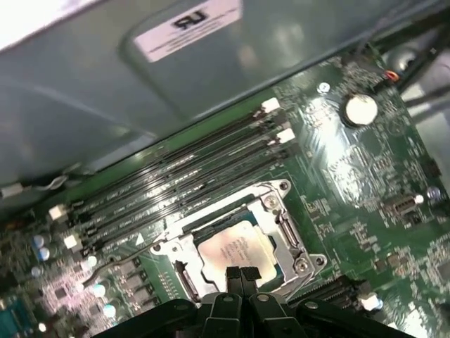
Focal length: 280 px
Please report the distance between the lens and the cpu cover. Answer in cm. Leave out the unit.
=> 18.0
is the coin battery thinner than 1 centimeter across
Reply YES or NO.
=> NO
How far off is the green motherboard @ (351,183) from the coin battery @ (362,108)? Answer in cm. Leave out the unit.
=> 4.9
